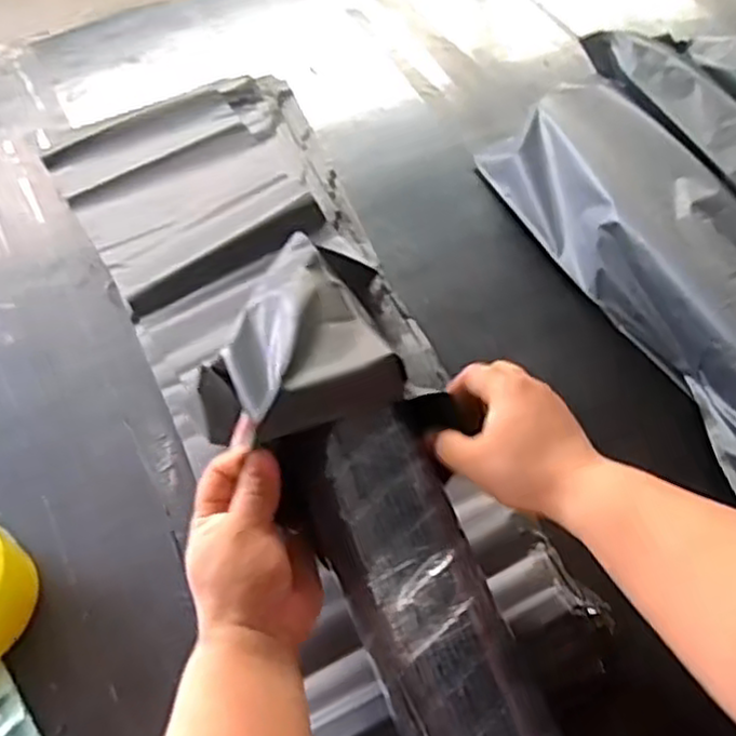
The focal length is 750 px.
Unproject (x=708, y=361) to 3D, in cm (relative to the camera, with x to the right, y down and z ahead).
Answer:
(29.3, -0.6, 61.4)

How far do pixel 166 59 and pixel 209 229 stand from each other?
359 millimetres

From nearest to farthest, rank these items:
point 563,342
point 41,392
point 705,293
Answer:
1. point 705,293
2. point 563,342
3. point 41,392

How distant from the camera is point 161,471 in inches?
27.10

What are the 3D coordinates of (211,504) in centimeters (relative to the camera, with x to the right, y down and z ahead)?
(-9.2, 8.6, 48.2)

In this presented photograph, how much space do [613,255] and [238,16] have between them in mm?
663

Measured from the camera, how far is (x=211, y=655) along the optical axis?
16.17 inches

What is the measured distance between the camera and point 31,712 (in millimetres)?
568

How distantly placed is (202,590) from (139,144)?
2.073ft

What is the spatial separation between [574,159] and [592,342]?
0.19 meters

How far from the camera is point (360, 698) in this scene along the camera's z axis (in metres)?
0.49

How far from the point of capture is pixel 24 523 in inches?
26.51

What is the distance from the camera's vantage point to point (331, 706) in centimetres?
48.6

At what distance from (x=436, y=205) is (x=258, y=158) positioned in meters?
0.20

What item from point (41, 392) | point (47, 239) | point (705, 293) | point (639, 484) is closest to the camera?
point (639, 484)

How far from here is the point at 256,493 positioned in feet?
1.52

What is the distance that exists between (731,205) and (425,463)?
0.38 metres

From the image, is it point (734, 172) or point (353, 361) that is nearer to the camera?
point (353, 361)

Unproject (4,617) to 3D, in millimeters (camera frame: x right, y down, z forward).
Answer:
(-264, 191, 605)

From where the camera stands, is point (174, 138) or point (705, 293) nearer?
point (705, 293)

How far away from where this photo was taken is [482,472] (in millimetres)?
452

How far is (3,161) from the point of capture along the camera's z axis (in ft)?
3.25

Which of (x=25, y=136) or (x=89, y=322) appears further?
(x=25, y=136)
